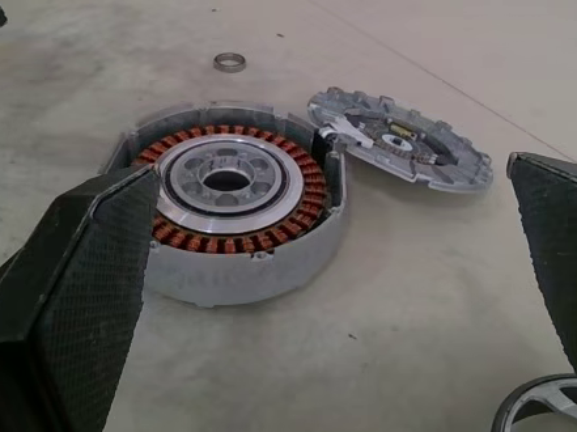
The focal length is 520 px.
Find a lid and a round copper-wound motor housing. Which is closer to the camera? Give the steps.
Lid: at (387, 135), depth: about 23.5 cm
Round copper-wound motor housing: at (253, 198), depth: about 18.4 cm
Comparison: 18.4 < 23.5
Closer to the camera: round copper-wound motor housing
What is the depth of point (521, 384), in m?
0.148
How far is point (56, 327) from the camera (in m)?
0.061
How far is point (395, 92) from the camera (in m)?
0.297
